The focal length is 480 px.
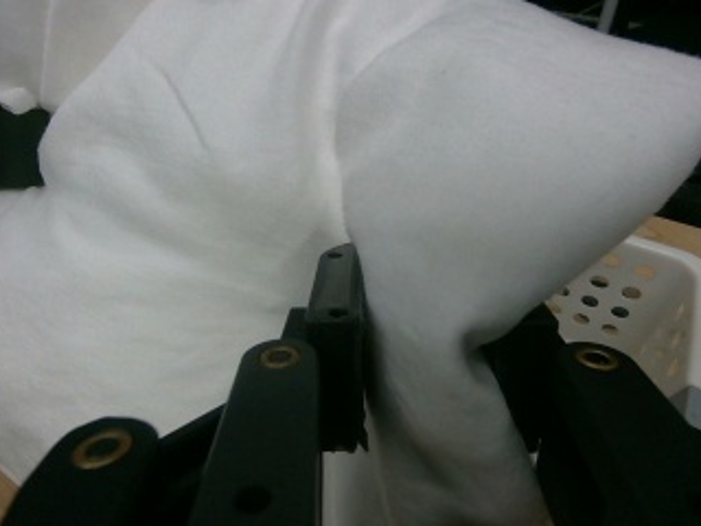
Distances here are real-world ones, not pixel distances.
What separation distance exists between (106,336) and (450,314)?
10.1 centimetres

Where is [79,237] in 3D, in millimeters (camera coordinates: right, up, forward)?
(-80, 7, 143)

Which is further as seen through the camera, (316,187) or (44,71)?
(44,71)

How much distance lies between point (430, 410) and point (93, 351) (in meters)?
0.100

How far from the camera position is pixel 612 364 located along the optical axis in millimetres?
69

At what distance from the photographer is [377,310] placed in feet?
0.276

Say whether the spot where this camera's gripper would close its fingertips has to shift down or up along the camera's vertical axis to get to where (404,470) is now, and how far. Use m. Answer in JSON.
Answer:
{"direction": "down", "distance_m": 0.028}

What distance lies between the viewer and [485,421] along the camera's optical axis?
0.242 feet

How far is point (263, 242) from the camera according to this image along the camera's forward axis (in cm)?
11.6

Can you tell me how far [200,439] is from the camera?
67mm

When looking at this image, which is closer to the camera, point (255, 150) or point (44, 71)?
point (255, 150)

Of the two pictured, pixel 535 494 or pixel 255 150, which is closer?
pixel 535 494

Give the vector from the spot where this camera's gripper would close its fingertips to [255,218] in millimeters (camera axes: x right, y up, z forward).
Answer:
(-34, 17, 2)

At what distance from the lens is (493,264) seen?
7.0 centimetres

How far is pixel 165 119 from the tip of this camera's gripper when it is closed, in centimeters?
7.3

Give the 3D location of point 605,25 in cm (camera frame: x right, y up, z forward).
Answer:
(79.4, 73.9, 144.7)

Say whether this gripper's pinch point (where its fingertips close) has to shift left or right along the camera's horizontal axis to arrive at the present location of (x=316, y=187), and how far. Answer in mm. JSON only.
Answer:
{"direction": "left", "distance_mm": 19}

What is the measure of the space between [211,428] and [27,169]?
0.119m

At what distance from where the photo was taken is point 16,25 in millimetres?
128

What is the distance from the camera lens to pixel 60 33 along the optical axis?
0.133m

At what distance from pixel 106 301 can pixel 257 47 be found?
82mm

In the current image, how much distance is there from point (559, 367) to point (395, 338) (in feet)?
0.085

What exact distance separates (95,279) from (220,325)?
0.160ft

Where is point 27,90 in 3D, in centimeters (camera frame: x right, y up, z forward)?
(-9.2, 4.9, 13.7)

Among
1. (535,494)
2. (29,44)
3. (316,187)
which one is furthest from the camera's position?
(29,44)

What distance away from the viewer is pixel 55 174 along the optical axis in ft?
0.474

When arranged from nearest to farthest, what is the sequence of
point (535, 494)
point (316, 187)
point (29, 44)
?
point (535, 494) < point (316, 187) < point (29, 44)
